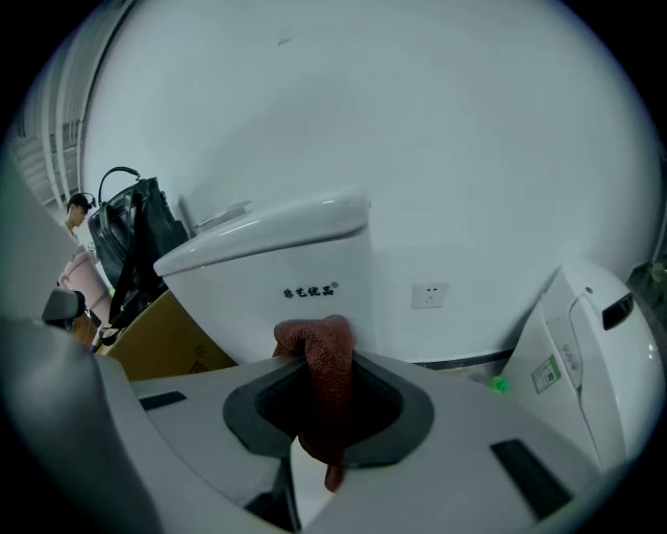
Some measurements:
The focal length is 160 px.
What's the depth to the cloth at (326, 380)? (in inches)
Around 3.1 inches.
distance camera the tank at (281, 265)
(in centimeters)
Around 11.2 centimeters.
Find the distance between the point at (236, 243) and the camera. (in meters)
Around 0.109 meters.
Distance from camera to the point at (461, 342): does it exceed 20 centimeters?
Yes.
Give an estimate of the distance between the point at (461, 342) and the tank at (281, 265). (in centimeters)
Around 60.1 centimeters.
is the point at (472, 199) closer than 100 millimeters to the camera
No.
